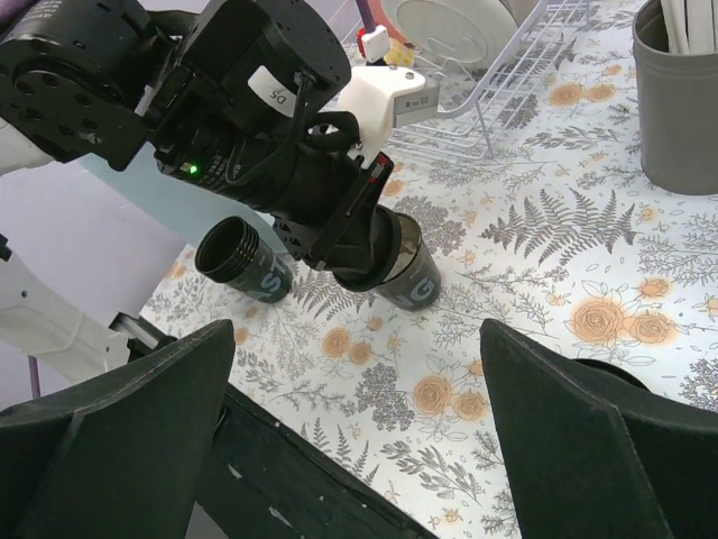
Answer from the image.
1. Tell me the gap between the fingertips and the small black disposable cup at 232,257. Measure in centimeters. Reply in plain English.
Around 43.4 cm, I'd say.
